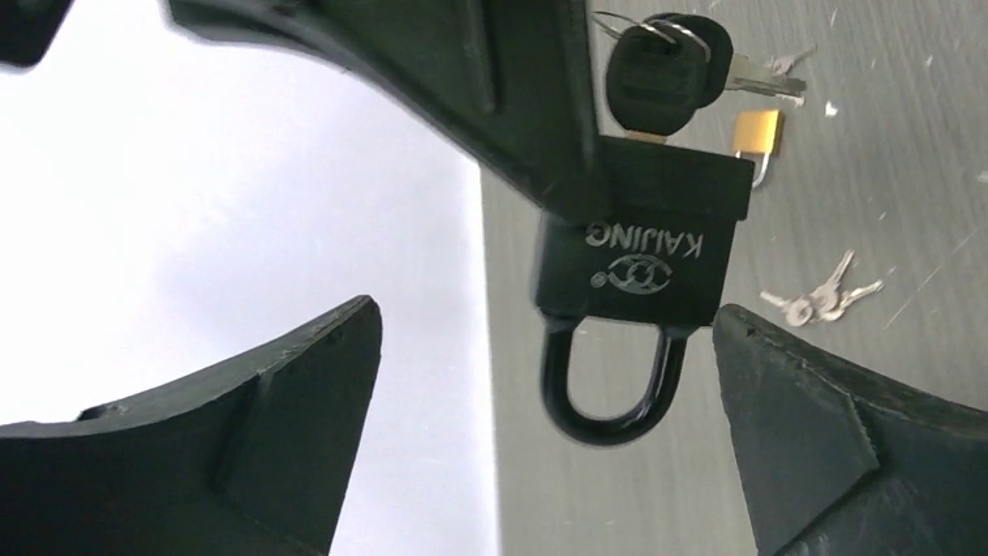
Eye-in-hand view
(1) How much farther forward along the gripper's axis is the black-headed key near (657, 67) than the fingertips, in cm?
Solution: 3.4 cm along the approach axis.
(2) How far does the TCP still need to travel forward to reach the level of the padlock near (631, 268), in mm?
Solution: 6 mm or so.
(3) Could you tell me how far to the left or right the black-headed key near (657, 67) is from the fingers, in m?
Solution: Roughly 0.027 m to the right.
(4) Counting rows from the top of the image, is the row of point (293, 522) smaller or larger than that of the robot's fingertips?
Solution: The row number is larger for point (293, 522).
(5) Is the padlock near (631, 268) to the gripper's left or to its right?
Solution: Easy: right.
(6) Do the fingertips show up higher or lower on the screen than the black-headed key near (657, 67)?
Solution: In the camera image, the fingertips appear lower than the black-headed key near (657, 67).
